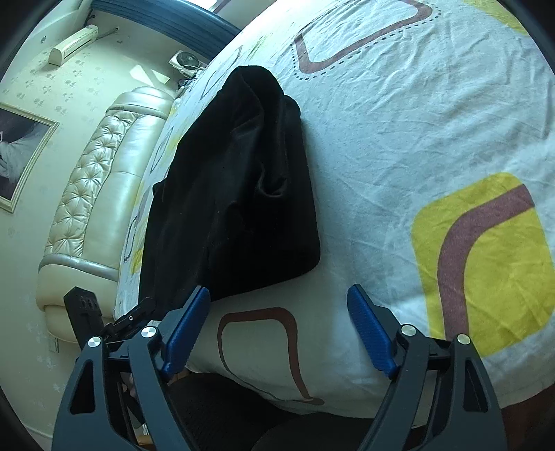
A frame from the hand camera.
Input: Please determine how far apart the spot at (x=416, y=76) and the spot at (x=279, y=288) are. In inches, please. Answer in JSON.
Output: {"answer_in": 7.3}
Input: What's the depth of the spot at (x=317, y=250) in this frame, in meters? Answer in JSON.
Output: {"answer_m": 0.108}
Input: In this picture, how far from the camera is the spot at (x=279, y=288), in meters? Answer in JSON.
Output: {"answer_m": 0.140}
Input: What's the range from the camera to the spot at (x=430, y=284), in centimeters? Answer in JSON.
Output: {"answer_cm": 7.7}
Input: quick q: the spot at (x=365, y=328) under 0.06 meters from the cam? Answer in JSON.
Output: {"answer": false}
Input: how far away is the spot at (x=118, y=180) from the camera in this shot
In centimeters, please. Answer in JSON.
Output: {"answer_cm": 103.3}
